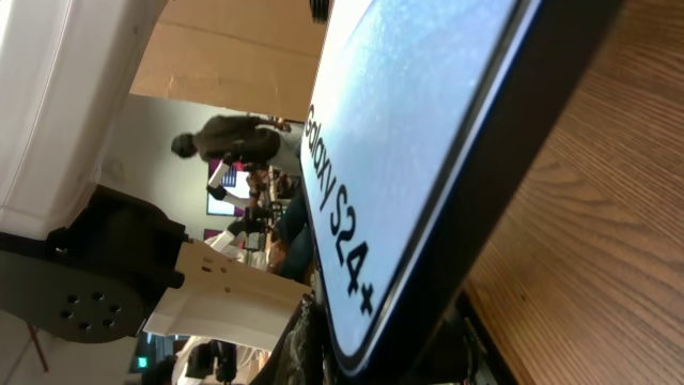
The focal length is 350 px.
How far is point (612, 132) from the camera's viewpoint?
0.289 m

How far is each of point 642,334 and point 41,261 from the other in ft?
1.328

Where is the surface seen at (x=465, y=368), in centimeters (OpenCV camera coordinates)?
(13.7, 19.2, 37.4)

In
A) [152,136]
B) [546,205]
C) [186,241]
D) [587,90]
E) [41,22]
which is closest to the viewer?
[41,22]

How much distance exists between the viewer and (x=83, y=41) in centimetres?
17.0

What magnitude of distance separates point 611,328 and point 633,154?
0.140m

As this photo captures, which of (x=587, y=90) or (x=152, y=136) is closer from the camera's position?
(x=587, y=90)

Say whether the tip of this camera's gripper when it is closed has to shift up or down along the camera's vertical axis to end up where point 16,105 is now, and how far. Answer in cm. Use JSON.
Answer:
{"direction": "up", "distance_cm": 7.8}

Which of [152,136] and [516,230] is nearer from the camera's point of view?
[516,230]

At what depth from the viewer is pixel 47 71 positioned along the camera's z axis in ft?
0.563

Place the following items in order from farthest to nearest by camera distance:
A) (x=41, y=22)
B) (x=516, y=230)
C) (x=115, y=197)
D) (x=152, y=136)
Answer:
(x=152, y=136)
(x=516, y=230)
(x=115, y=197)
(x=41, y=22)

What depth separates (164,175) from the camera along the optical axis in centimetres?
389.9

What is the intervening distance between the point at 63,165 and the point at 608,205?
390 mm

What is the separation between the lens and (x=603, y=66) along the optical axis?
30.2cm

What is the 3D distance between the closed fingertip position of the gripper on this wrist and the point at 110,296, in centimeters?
19.0

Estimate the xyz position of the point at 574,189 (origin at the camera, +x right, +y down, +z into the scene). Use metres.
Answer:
(0.217, -0.001, 0.318)

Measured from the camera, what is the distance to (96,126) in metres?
0.191

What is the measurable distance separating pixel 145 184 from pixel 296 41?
3.832m

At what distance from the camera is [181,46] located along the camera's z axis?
28.17 inches

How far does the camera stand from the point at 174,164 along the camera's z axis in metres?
3.869

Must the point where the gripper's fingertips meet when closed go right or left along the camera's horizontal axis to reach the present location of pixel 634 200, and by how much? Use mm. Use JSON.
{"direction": "right", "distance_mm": 231}

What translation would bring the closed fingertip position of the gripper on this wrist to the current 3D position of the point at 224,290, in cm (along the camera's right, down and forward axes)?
(-8.8, 4.2, 17.2)

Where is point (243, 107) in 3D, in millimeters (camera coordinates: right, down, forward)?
(-217, -188, 783)

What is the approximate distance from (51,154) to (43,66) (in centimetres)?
4.5

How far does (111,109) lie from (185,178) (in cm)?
405.4

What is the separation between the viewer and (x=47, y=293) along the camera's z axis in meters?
0.205

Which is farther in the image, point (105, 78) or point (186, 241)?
point (186, 241)
